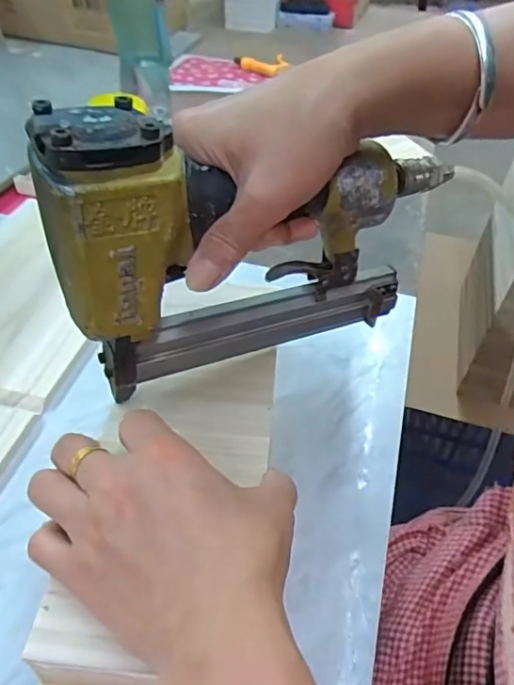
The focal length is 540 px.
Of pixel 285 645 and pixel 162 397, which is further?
pixel 162 397

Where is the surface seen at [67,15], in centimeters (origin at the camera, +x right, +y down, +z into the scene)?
(-36.6, -63.1, 104.0)

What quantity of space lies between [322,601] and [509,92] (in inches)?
11.59

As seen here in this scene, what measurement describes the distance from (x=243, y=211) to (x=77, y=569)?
0.182m

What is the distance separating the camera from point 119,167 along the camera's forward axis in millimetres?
223

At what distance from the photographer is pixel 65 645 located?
240 millimetres

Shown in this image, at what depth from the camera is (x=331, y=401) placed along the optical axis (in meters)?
0.430

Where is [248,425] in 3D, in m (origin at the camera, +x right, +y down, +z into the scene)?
(-0.005, 0.052, 0.334)

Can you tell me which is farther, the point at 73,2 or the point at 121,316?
the point at 73,2

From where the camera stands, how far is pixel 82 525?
24.9cm

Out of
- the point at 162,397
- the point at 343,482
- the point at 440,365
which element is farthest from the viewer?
the point at 440,365

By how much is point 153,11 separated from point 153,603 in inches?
31.74

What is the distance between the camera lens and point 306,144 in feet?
0.809

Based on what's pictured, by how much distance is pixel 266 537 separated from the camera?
0.759 ft

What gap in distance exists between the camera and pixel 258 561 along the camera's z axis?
0.219 meters

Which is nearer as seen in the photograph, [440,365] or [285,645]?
[285,645]

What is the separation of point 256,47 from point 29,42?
1.773ft

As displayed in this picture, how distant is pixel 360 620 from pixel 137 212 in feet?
0.842

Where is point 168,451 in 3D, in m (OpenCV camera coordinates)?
(-0.042, 0.051, 0.253)

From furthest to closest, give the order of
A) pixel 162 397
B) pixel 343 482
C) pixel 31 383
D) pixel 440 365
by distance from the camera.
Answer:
pixel 440 365, pixel 31 383, pixel 343 482, pixel 162 397

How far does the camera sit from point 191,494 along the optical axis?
0.783 ft

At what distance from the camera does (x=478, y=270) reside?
88.3 cm

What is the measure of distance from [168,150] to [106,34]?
98.0 centimetres
